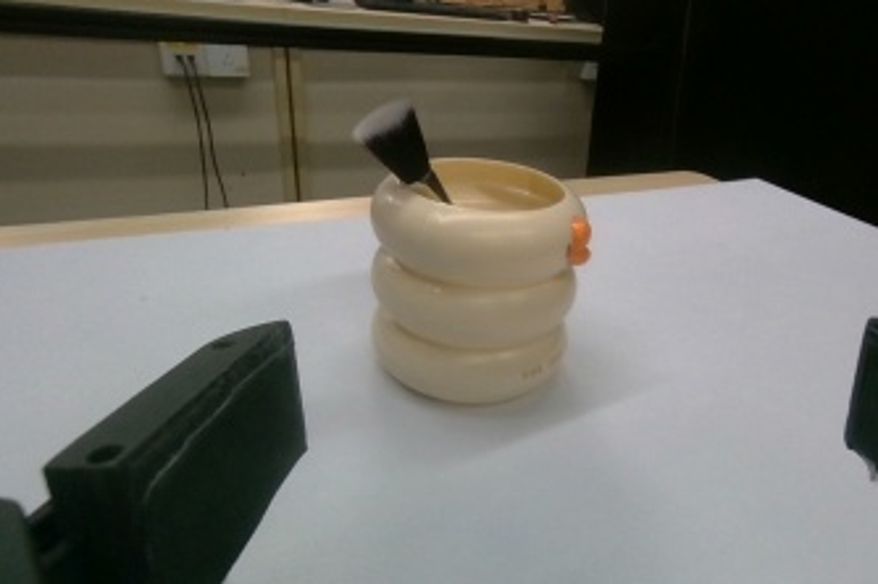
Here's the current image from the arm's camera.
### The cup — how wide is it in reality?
9.4cm or so.

